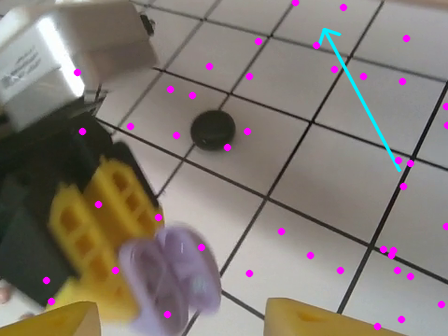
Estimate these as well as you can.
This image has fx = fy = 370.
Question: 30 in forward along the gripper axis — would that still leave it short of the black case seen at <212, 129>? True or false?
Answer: false

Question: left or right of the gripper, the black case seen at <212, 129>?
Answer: right

